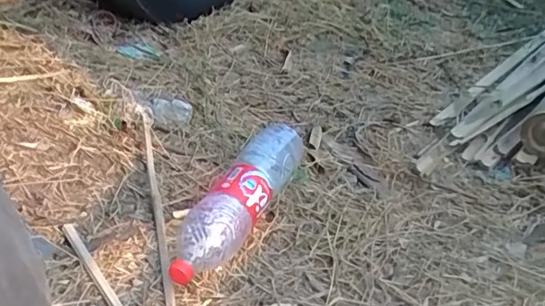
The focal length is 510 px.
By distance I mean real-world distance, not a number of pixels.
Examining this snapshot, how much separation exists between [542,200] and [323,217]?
0.380 m

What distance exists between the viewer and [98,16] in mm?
1269

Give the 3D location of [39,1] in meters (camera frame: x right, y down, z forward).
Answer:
(-0.577, -0.376, 1.261)

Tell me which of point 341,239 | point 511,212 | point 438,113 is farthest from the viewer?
point 438,113

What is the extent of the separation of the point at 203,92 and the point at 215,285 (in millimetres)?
455

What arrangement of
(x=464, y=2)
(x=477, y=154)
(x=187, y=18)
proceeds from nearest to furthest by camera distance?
(x=477, y=154) → (x=187, y=18) → (x=464, y=2)

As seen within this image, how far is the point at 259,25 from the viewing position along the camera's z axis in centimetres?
134.1

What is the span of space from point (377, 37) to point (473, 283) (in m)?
0.755

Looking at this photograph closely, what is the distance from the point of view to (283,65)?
1193 millimetres

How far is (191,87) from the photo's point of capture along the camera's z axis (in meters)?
1.028

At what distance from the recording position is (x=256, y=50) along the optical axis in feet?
4.146

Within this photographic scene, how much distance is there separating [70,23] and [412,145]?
2.666 ft

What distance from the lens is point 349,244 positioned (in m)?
0.745

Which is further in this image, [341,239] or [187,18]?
[187,18]

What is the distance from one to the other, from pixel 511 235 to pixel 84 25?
992 millimetres

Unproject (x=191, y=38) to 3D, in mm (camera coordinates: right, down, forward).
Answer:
(-200, -282, 1250)

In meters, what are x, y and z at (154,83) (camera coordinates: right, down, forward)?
(-0.237, -0.139, 1.020)

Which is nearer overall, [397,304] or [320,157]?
[397,304]

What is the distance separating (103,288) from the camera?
61.7 cm

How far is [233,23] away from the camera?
1327mm

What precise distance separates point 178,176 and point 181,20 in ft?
2.008

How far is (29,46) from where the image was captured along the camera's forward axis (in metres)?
1.021

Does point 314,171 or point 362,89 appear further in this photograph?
point 362,89
